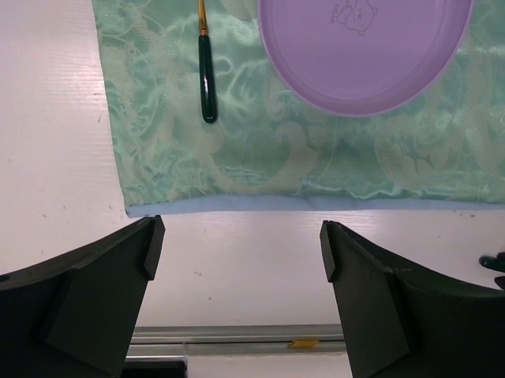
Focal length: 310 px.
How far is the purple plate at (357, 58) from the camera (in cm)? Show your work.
Real span ≈ 17.7 cm
Edges: (271, 58), (451, 58)
Span in pixels = 451 − 271 = 180 px
Depth = focal length × real span / span in pixels = 310 × 17.7 / 180 = 30.5 cm
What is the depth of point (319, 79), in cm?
31.7
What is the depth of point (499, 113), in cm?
34.1
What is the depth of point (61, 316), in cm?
7.7
